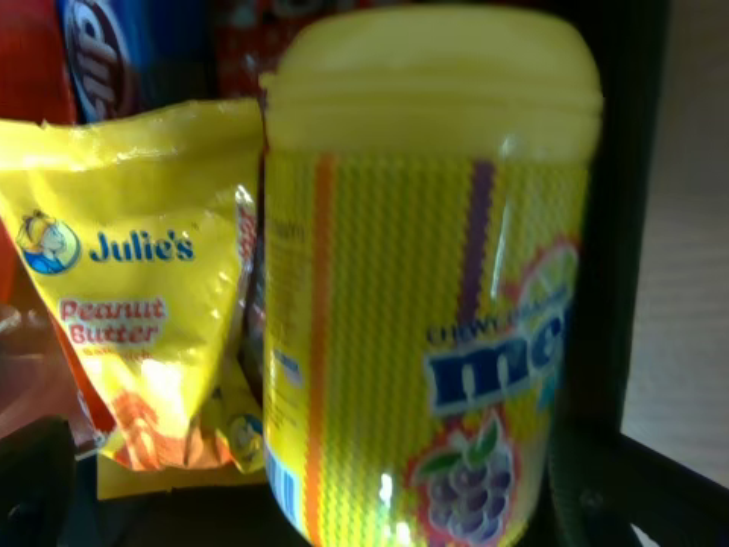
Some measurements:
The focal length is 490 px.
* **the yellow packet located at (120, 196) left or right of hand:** left
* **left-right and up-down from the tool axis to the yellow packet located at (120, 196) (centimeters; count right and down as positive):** -4.0, -4.2
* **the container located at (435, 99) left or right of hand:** right
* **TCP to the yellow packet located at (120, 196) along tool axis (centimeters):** 2.9
